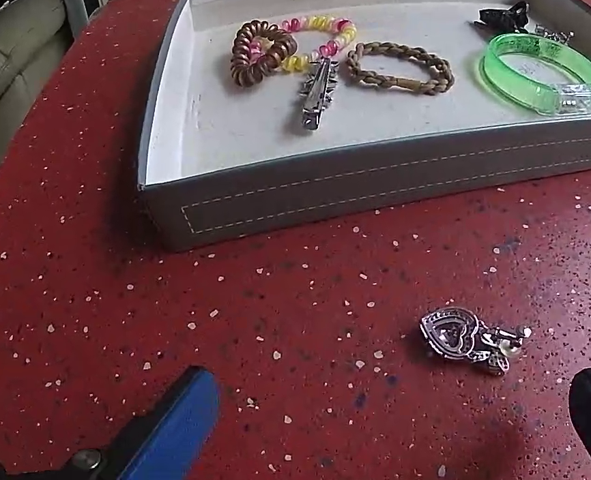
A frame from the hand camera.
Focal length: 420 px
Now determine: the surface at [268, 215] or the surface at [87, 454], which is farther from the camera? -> surface at [268, 215]
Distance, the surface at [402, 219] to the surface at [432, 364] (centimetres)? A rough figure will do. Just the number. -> 6
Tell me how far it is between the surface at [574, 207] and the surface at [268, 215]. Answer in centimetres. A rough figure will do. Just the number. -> 13
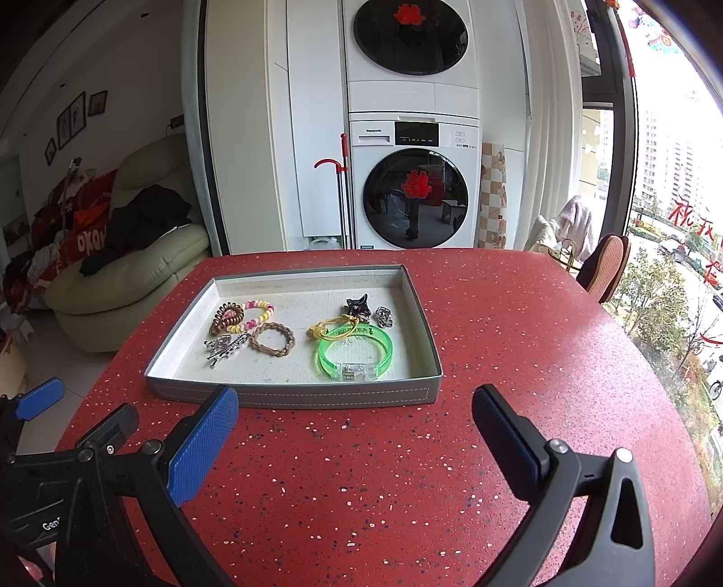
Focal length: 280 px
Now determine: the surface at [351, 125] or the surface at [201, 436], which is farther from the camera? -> surface at [351, 125]
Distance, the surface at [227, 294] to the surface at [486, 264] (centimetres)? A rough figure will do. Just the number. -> 44
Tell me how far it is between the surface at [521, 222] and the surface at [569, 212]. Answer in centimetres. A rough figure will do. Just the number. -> 46
